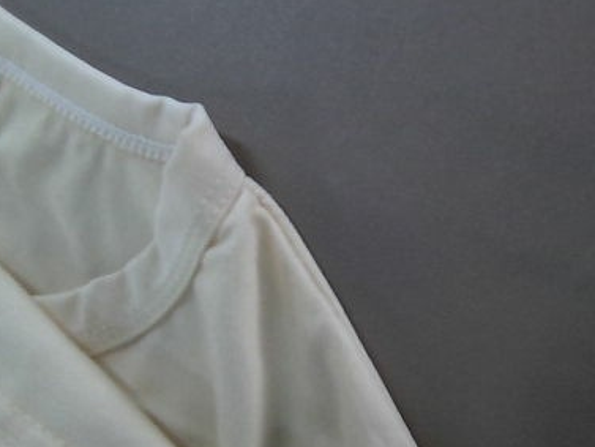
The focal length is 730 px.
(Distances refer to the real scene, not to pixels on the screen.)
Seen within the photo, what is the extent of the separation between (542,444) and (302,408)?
0.055 meters

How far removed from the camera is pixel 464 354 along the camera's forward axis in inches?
6.30

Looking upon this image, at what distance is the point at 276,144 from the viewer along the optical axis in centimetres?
18.6

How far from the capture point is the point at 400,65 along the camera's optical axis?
0.177 metres

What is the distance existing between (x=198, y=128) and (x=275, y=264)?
0.132 feet

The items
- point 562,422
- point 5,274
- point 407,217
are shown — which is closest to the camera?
point 562,422

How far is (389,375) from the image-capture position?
166 mm

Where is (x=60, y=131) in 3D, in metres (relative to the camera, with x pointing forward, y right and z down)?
(0.209, -0.065, -0.025)

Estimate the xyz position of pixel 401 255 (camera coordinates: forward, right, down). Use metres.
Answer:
(0.169, 0.024, 0.007)

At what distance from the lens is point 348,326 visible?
0.557 feet

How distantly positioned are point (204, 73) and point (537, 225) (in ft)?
0.313

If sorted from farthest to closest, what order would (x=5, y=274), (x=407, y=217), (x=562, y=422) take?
1. (x=5, y=274)
2. (x=407, y=217)
3. (x=562, y=422)

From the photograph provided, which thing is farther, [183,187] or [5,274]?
[5,274]

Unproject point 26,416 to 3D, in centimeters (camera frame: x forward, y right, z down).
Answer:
(18.9, -6.8, 4.9)

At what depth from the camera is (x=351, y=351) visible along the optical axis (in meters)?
0.167

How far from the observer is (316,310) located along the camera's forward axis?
0.561 feet

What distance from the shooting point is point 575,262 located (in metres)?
0.154

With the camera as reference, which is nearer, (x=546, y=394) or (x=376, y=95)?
(x=546, y=394)

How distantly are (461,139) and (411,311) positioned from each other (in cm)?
4.2

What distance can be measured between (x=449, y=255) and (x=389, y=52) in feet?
0.170

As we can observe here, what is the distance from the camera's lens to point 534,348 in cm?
15.4

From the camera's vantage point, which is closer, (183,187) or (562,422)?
(562,422)

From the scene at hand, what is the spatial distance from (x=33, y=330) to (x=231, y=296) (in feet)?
0.184
